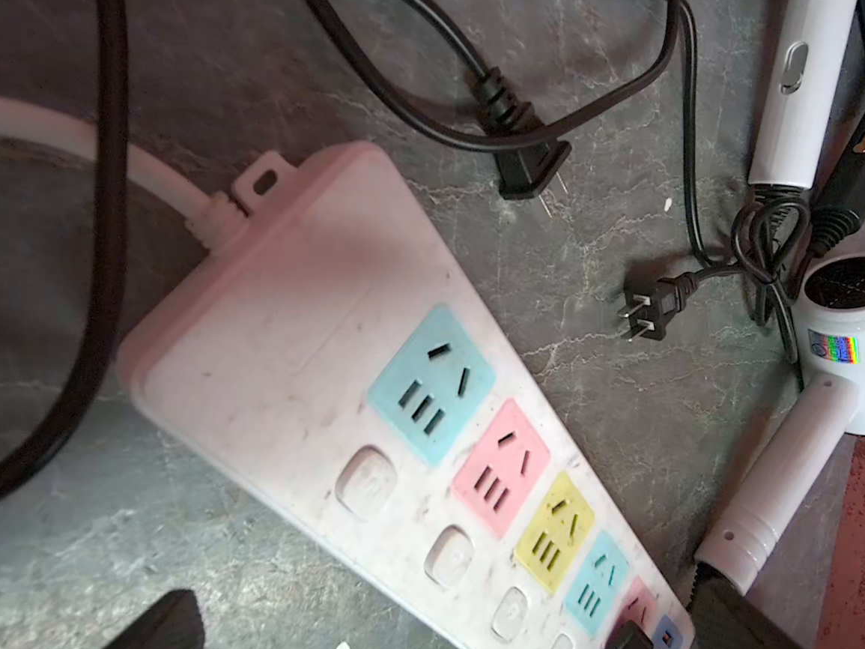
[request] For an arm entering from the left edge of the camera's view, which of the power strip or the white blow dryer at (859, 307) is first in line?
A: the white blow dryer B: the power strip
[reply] B: the power strip
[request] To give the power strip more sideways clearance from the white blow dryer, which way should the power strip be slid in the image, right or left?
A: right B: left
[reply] B: left
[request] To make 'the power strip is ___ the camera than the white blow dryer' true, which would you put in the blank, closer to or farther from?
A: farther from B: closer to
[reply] B: closer to
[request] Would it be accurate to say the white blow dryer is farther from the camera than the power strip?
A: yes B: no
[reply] A: yes
